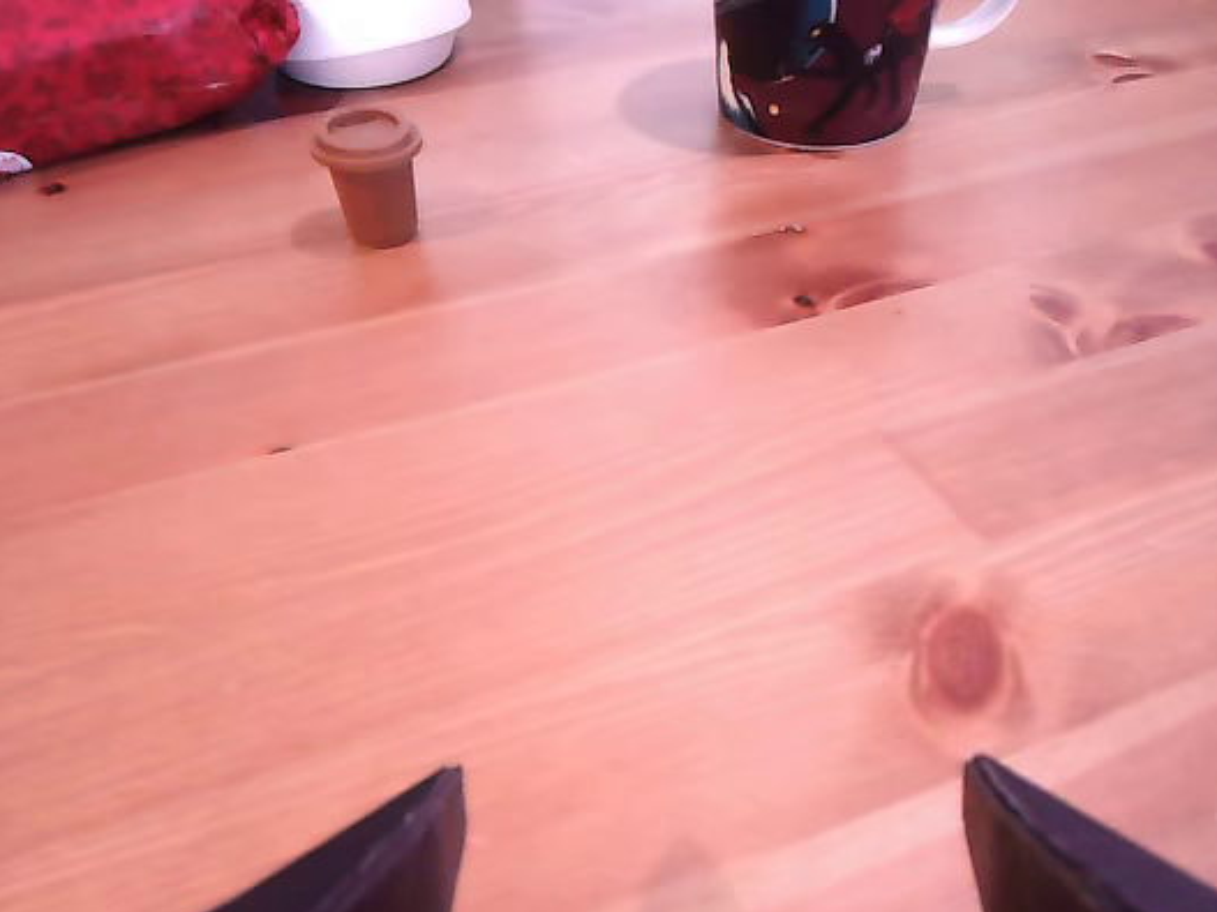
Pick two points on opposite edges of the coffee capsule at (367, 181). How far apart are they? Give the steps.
Actual span ≈ 3.7 cm
Opposite edges: (367, 109), (367, 245)
Span in pixels = 245 − 109 = 136 px
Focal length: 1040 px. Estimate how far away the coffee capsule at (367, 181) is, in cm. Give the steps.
Distance = focal length × actual span ÷ span in pixels = 1040 × 3.7 ÷ 136 = 28.3 cm
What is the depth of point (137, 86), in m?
0.334
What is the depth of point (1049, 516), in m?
0.230
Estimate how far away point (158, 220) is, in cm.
31.8
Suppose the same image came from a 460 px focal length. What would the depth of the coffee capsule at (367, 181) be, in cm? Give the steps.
Distance = focal length × actual span ÷ span in pixels = 460 × 3.7 ÷ 136 = 12.5 cm
